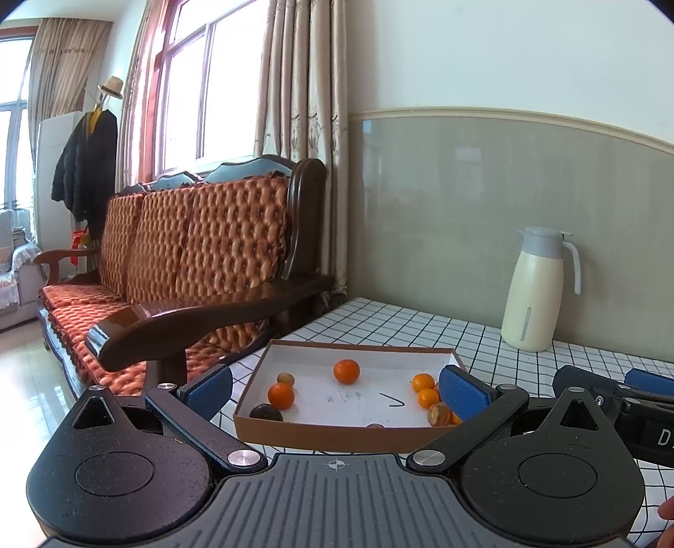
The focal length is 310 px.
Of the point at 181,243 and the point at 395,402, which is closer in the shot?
the point at 395,402

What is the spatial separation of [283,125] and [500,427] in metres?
1.007

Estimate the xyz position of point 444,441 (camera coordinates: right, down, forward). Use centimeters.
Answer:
(2.6, 3.6, 6.6)

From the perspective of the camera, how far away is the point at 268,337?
81.3 centimetres

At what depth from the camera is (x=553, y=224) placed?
2.082 ft

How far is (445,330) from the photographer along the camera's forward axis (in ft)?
2.385

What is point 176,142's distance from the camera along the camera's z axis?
59.88 inches

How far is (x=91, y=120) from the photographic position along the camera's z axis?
1.531m

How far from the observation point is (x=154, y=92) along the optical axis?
1.515 meters

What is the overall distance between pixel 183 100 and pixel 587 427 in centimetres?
203.5

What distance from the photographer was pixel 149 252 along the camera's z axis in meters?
1.200

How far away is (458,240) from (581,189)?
36.9 centimetres

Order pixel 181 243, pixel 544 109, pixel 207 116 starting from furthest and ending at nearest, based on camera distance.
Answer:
pixel 207 116, pixel 181 243, pixel 544 109

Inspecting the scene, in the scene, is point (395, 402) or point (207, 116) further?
point (207, 116)

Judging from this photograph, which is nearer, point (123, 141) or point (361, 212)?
point (361, 212)

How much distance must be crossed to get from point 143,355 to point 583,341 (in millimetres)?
983

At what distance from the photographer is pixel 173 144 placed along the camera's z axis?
154.4cm

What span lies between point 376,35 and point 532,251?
808 millimetres

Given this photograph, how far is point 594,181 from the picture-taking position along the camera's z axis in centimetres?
54.4

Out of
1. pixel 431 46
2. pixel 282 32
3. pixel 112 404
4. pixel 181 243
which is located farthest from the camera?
pixel 181 243

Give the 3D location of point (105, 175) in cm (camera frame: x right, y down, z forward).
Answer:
(-158.8, -79.6, 161.7)

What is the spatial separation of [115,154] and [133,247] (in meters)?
0.966

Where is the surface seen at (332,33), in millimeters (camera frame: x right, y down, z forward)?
(-15, -813, 745)
